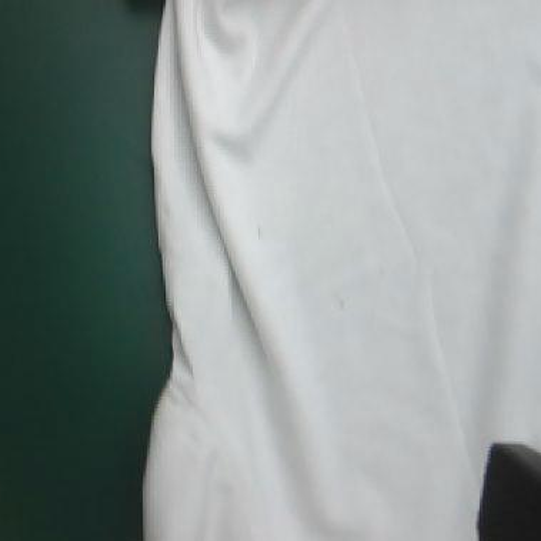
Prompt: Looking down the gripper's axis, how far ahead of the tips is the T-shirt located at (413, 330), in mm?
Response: 207 mm

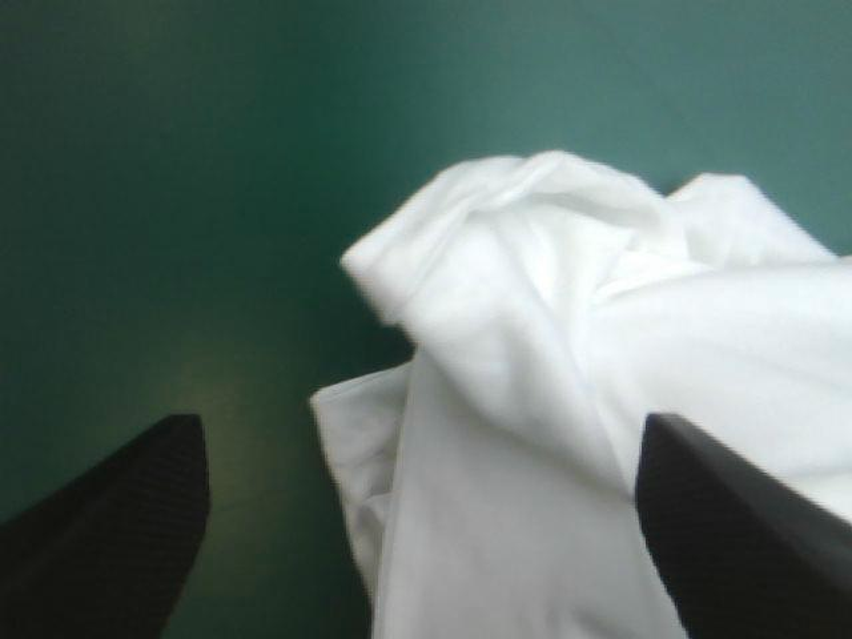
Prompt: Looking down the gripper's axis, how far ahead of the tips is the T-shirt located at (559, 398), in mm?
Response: 30 mm

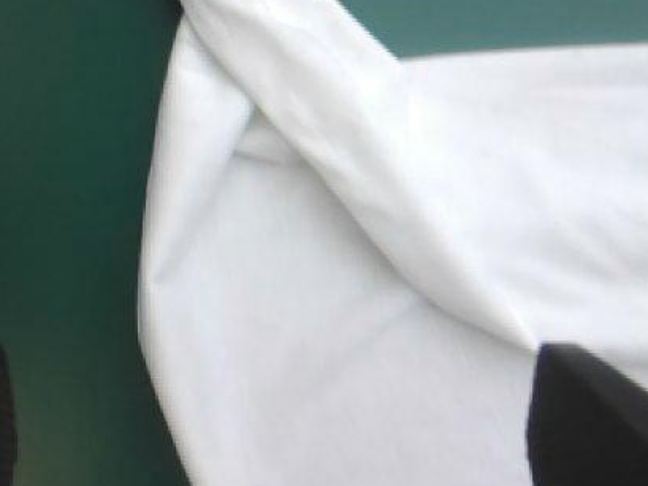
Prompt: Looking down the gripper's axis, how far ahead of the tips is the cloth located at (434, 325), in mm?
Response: 174 mm

